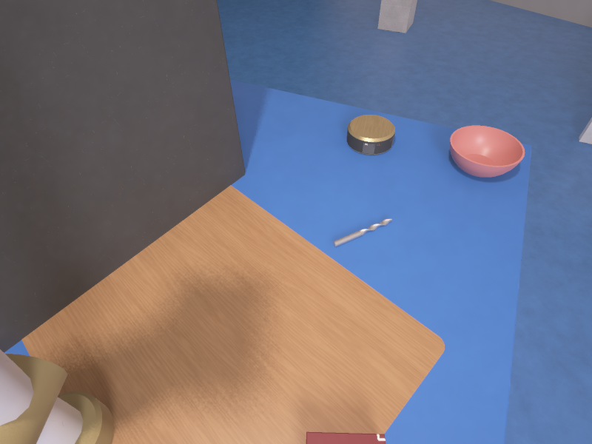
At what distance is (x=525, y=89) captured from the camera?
2.06m

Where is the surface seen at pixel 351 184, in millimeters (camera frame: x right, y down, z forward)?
(91, -62, 606)

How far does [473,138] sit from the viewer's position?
641 millimetres

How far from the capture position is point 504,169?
1.843ft

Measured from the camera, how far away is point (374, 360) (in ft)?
1.34

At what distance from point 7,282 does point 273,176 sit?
1.262 feet

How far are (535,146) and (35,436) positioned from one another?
2.00 metres

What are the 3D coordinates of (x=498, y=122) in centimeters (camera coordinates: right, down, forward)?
(102.2, -50.3, 184.7)

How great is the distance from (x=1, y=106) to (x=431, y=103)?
2012mm

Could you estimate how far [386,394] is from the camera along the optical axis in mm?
382

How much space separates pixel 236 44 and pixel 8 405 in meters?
2.72

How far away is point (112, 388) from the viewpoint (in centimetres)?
39.4

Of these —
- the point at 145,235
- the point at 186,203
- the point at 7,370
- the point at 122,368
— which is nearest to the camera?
the point at 7,370

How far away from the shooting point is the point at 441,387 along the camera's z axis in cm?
38.7

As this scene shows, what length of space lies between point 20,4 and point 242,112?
488 mm

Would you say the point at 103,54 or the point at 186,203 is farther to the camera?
the point at 186,203

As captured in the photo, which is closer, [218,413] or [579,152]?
[218,413]

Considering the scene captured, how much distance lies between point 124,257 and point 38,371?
0.764ft

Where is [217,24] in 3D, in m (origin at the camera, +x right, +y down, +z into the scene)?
(-0.097, -0.242, 0.449)

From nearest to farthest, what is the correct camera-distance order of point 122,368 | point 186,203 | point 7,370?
point 7,370 < point 122,368 < point 186,203

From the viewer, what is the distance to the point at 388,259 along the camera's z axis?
501 millimetres

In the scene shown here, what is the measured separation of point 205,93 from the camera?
483 mm
